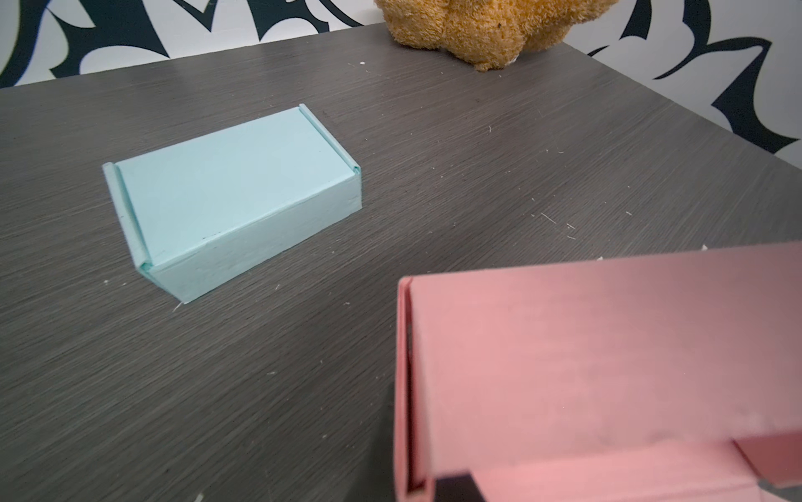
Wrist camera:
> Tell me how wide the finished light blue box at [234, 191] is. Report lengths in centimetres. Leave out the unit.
11.1
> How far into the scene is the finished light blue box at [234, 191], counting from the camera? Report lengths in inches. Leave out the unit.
8.0
